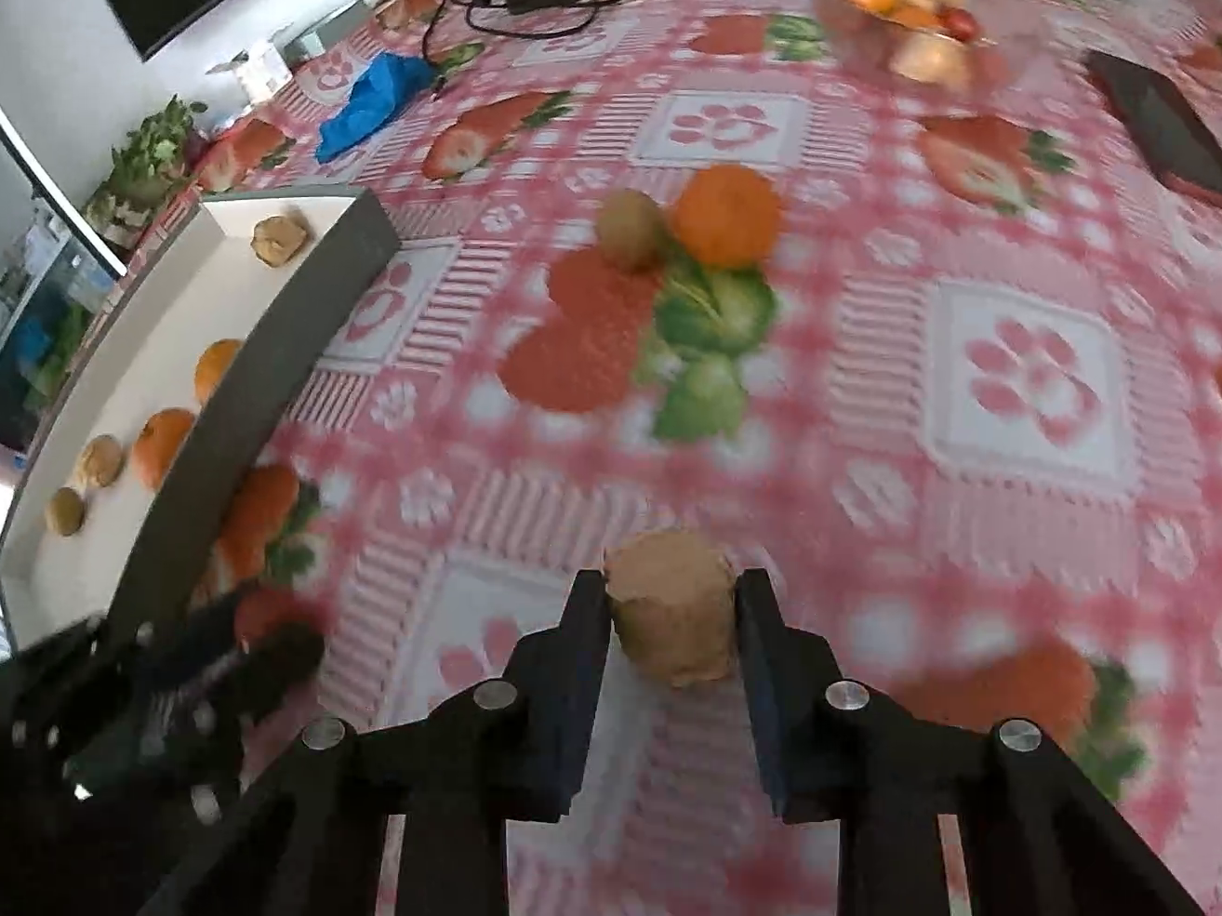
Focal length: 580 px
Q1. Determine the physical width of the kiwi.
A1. 2.5 centimetres.

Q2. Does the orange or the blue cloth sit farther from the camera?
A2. The blue cloth.

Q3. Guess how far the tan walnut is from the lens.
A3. 10.1 centimetres.

